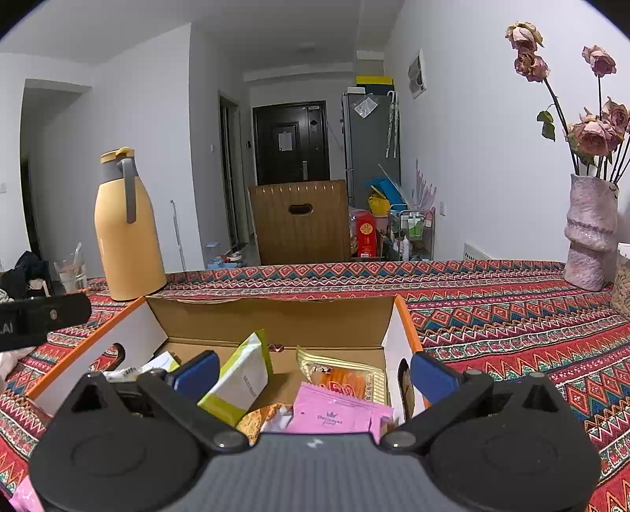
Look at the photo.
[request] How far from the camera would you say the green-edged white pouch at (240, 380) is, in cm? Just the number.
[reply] 23.5
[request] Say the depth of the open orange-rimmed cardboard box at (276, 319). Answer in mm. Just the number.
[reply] 332
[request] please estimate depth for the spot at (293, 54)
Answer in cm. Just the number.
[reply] 316.0
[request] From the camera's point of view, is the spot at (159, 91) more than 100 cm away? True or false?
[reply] true
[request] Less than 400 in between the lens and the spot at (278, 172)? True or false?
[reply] true
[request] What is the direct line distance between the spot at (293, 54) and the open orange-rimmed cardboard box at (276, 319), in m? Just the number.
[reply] 4.313
